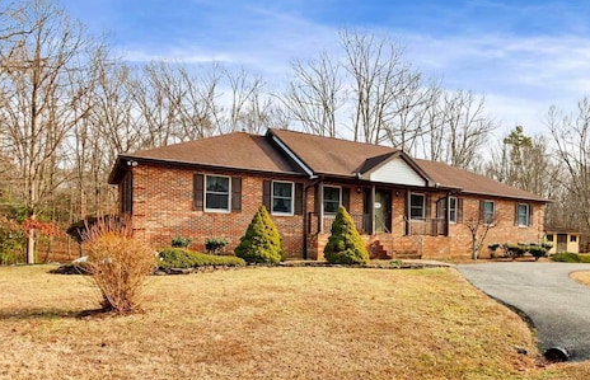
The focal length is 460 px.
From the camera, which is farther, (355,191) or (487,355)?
(355,191)

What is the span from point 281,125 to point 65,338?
102 feet

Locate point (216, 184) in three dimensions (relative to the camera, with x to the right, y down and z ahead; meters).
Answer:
(-2.80, -0.19, 16.96)

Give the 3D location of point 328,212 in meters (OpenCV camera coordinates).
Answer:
(1.44, 0.96, 19.22)

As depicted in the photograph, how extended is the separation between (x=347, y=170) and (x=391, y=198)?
285 centimetres

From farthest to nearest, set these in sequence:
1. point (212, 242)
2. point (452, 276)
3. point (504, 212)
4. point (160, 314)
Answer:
point (504, 212)
point (212, 242)
point (452, 276)
point (160, 314)

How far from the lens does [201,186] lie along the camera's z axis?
1663cm

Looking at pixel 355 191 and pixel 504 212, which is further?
pixel 504 212

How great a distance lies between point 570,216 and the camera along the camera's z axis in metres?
47.9

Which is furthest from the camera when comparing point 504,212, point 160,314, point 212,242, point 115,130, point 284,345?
point 115,130

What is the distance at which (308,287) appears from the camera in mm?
10483

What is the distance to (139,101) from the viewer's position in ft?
104

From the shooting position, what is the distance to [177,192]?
16241 mm

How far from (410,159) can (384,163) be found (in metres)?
1.58

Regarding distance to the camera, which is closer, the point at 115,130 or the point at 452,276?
the point at 452,276

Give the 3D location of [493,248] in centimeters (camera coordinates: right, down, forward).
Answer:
(1038, 305, 2312)

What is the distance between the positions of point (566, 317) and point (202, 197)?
471 inches

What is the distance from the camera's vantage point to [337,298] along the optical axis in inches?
373

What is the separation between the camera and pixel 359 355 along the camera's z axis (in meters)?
6.39

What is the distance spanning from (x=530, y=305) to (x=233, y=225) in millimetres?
10617

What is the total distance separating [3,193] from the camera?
63.3 ft

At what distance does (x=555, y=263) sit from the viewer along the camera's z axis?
20038mm

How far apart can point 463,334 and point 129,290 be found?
5671 millimetres
